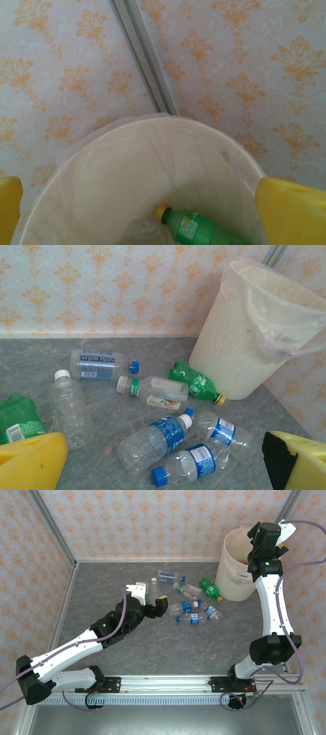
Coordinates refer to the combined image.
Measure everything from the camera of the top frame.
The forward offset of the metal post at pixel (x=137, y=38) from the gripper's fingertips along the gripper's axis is 0.353 meters.
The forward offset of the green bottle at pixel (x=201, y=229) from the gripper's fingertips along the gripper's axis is 0.163 meters.
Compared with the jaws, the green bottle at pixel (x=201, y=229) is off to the right.
